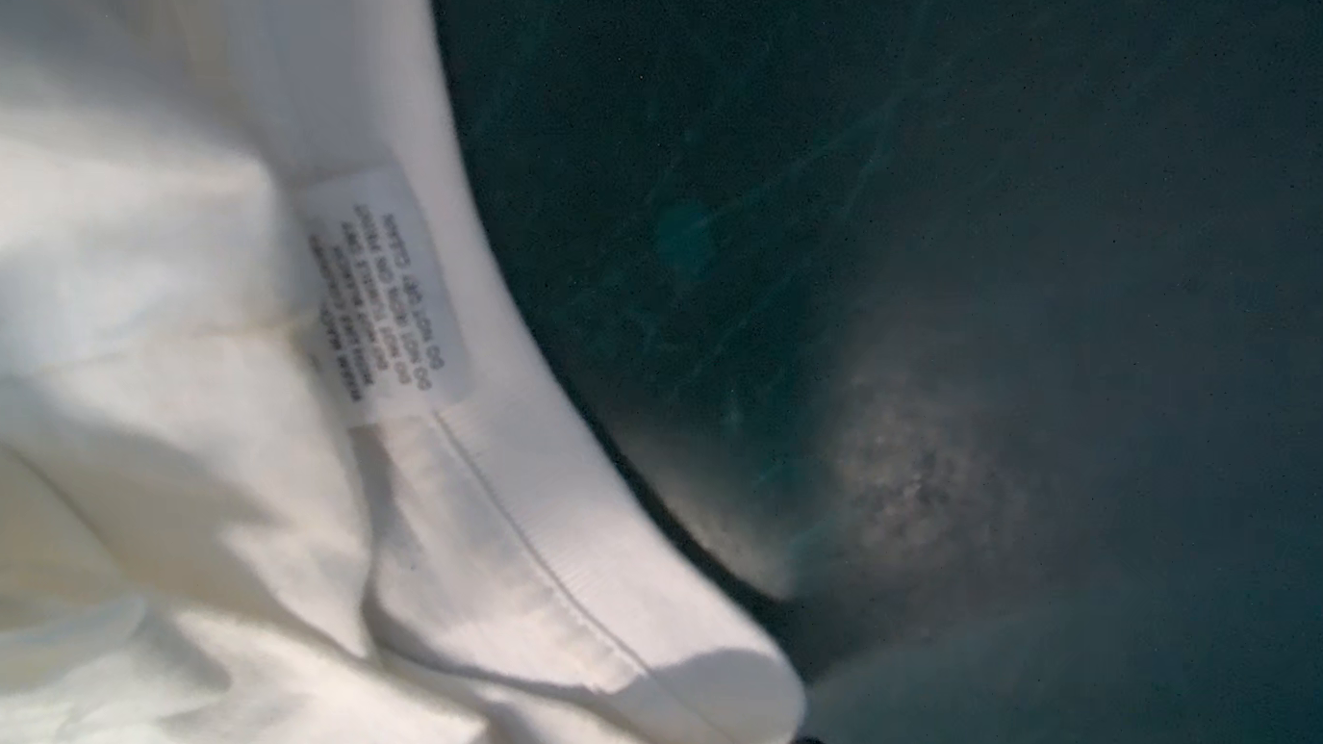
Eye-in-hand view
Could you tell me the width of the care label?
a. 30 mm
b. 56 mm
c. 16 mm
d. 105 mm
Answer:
c
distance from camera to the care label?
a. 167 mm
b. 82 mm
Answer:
b
